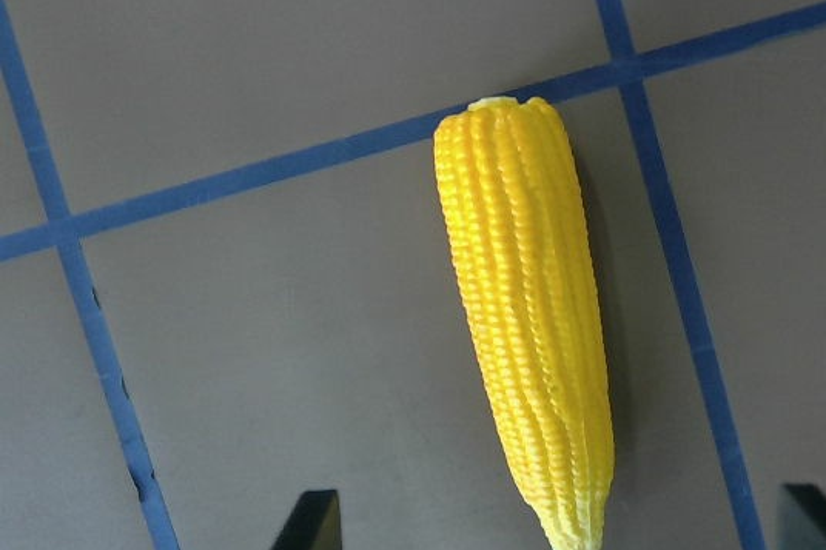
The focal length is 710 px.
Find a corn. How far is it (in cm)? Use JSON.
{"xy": [532, 322], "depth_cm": 24.6}
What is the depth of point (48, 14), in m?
0.283
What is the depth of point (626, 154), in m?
0.286
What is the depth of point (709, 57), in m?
0.282
